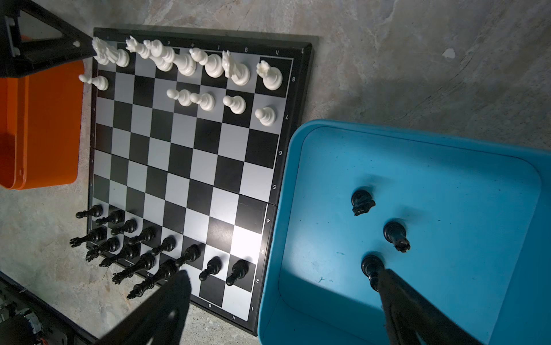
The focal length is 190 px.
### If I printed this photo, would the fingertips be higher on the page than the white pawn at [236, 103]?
No.

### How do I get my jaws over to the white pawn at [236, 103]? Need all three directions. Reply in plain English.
The fingertips will meet the white pawn at [236, 103] after a gripper-frame move of 4.1 cm left, 5.7 cm up and 12.8 cm forward.

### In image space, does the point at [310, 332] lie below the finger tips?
Yes.

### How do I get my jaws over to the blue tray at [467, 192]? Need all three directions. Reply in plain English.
The fingertips will meet the blue tray after a gripper-frame move of 15.1 cm right, 0.2 cm up and 6.9 cm forward.

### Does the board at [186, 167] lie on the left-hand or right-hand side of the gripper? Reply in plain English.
To grasp the board, the jaws have to slide left.

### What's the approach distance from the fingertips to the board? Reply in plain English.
The remaining forward travel before the fingers are even with the board is 13.5 cm.

